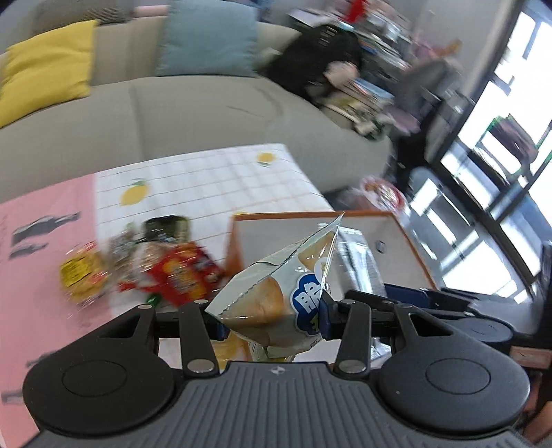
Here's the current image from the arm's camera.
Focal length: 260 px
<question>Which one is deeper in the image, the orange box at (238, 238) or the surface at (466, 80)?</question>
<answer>The surface at (466, 80) is more distant.</answer>
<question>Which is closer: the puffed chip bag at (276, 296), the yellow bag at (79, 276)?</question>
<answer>Going with the puffed chip bag.</answer>
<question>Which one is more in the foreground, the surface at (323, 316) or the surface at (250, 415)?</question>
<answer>The surface at (250, 415) is closer to the camera.</answer>
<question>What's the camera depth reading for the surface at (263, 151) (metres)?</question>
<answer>I'd say 0.651 m.</answer>
